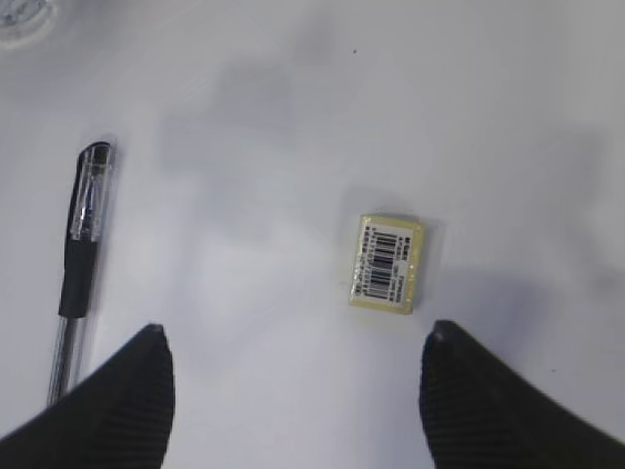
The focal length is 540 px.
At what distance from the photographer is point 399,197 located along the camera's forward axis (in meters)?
0.195

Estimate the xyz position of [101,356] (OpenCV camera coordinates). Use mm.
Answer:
(-83, 48, 215)

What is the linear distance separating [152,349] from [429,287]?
116 mm

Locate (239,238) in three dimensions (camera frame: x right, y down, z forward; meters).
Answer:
(-0.028, 0.001, 0.205)

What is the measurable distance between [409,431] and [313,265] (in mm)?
67

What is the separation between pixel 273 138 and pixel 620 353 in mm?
139

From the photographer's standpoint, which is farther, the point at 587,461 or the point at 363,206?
the point at 363,206

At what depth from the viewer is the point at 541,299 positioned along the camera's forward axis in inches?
7.39

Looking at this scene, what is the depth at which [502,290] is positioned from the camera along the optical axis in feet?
0.622

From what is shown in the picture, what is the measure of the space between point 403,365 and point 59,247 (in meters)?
0.142

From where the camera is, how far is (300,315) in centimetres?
20.1

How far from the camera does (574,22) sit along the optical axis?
18.6 cm

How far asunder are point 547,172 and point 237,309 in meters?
0.120

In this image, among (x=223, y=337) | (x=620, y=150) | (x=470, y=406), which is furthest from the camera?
(x=223, y=337)

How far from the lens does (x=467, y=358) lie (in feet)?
0.324

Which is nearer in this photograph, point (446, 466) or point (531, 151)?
point (446, 466)

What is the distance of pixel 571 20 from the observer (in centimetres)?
18.6

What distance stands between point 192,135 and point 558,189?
133 millimetres

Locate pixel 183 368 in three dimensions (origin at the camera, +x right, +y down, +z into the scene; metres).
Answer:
(-0.049, 0.051, 0.209)

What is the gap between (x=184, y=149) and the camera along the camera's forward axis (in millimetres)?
208

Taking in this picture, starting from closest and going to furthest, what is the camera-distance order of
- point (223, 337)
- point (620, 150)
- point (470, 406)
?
point (470, 406)
point (620, 150)
point (223, 337)

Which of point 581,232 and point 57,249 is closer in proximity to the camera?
point 581,232

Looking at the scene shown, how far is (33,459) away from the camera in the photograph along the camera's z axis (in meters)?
0.070
